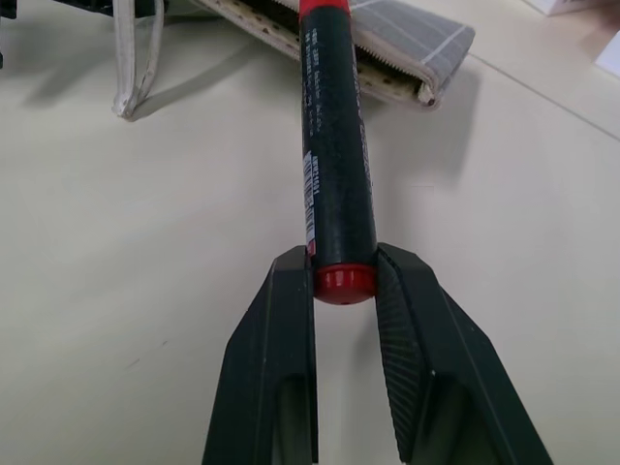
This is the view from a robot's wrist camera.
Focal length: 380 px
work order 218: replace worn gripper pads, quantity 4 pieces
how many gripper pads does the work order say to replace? the work order says to replace 4 pieces.
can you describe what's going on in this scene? a dark two-fingered gripper is reaching over a pale tabletop, with its fingertips at the end of something long and slim. a zippered fabric case with a line pattern lies farther back, and a pale strap loop hangs in at the upper left. a few white objects are partly visible in the top right corner.
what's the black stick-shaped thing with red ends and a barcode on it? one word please marker
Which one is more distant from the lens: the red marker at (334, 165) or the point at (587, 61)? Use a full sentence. Comparing how far the red marker at (334, 165) and the point at (587, 61) are from the camera, the farther is the point at (587, 61).
